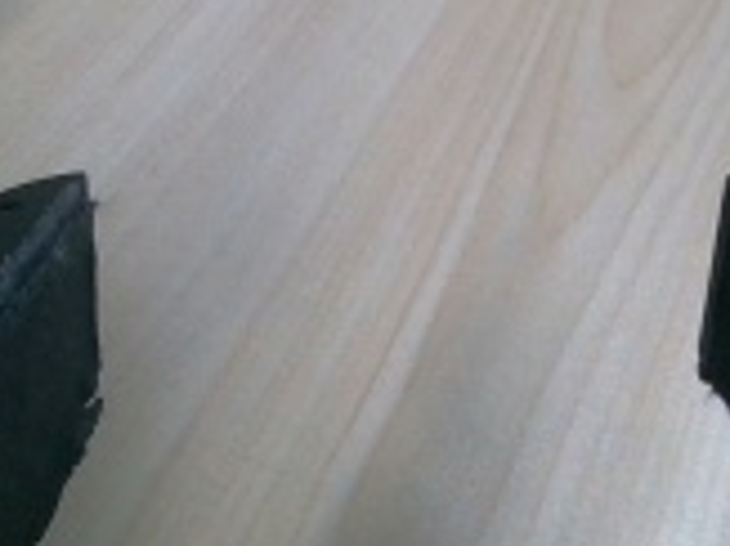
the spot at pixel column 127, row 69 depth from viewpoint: 18.0 cm.
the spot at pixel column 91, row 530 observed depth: 14.1 cm.
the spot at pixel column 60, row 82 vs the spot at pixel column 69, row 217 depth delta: 8.3 cm.
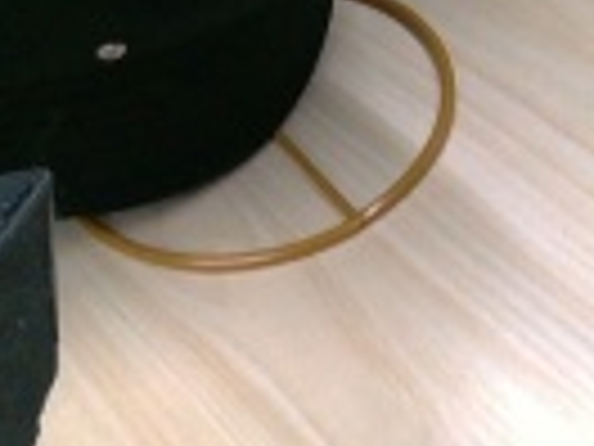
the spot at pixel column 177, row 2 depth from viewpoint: 24.3 cm.
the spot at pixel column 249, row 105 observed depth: 34.4 cm.
